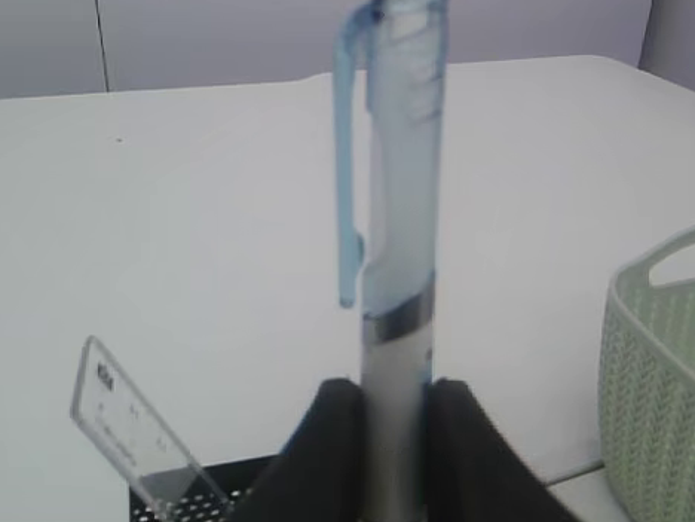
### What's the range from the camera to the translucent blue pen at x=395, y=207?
9.9 cm

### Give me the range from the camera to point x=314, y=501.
8.4 cm

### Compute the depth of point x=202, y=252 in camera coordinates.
47.4 cm

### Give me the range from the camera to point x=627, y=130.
71.3 cm

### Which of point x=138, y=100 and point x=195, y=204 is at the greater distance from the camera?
Point x=138, y=100

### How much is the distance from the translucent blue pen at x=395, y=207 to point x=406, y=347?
2.1 cm

